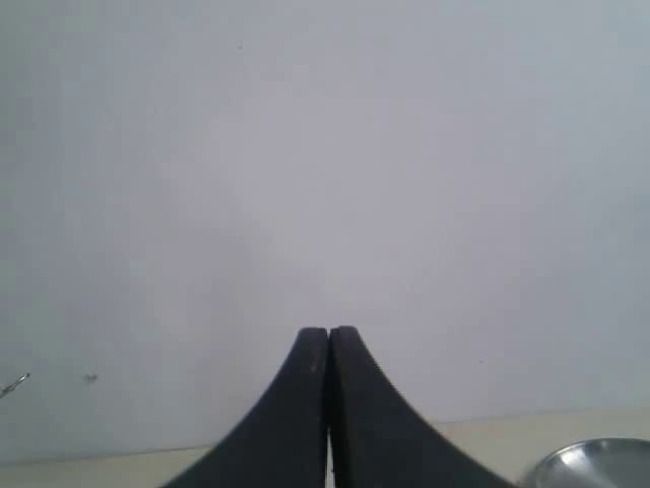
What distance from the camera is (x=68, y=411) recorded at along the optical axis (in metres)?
0.697

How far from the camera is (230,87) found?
55.1 centimetres

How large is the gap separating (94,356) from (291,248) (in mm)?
310

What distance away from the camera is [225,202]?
590 millimetres

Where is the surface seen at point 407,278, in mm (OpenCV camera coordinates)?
(100, 64, 595)

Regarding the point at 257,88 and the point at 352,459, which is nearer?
the point at 352,459

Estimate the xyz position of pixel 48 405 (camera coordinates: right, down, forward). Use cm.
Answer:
(-38.0, 24.9, 69.8)

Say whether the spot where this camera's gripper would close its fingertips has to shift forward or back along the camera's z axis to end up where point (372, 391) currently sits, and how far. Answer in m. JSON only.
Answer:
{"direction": "back", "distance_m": 0.034}

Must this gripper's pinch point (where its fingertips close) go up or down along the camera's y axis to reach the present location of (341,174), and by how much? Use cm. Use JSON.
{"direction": "up", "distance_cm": 9.0}

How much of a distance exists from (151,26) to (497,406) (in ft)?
1.969

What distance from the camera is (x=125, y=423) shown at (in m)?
0.692

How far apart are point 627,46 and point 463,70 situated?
0.521ft

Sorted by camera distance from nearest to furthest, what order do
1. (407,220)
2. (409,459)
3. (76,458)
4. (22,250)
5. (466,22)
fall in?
(409,459)
(466,22)
(407,220)
(22,250)
(76,458)

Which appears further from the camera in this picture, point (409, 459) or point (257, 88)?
point (257, 88)

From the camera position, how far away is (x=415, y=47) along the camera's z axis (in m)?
0.520

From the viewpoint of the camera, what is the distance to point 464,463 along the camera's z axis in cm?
6.6

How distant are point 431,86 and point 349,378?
0.484 m

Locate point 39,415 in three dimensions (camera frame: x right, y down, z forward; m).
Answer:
(-0.396, 0.266, 0.704)

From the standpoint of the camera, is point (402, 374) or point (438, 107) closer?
point (438, 107)

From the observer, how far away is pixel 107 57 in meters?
0.555

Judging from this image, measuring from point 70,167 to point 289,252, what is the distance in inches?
10.96

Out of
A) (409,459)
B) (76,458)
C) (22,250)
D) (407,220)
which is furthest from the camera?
(76,458)

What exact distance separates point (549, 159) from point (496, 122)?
0.071m

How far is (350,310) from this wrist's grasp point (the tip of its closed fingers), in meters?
0.501

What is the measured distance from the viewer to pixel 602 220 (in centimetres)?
55.3

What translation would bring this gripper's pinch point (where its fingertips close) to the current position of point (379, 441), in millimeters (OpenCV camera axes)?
(6, -3, -49)

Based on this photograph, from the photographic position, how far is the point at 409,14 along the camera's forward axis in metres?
0.511
